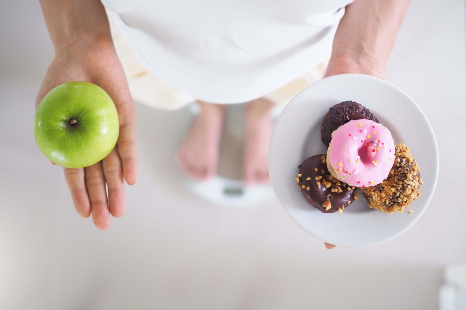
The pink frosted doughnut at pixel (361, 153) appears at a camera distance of 40.6 centimeters.
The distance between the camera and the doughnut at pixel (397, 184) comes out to 40.0 centimeters.
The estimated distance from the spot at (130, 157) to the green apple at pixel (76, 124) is 6.7 centimeters.
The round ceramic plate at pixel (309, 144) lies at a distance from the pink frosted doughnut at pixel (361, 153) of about 5.1 centimeters.
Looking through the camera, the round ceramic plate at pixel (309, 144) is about 42.0 centimeters away.
